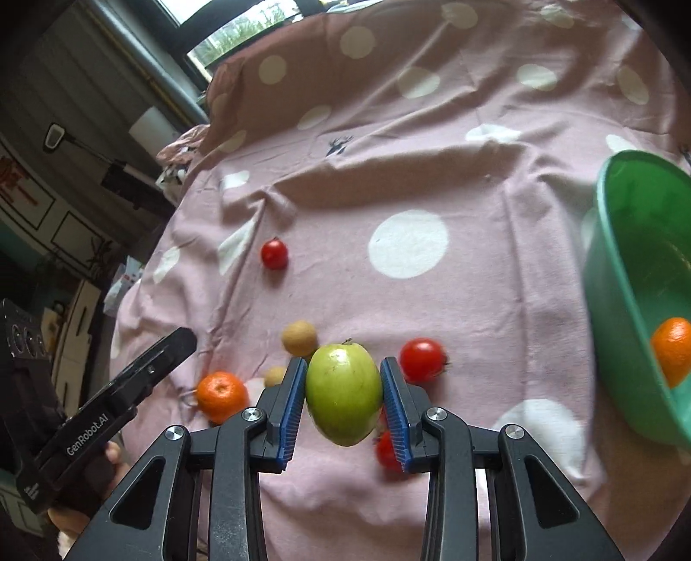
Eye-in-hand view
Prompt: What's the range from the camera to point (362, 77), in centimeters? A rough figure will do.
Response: 35 cm

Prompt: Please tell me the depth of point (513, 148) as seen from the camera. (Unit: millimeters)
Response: 175 mm

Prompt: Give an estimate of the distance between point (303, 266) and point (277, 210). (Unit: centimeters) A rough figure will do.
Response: 8 cm

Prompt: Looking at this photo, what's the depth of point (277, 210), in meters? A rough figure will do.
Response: 0.28 m

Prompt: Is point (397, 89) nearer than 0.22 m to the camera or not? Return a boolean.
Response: false

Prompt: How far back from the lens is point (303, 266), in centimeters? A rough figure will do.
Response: 25 cm

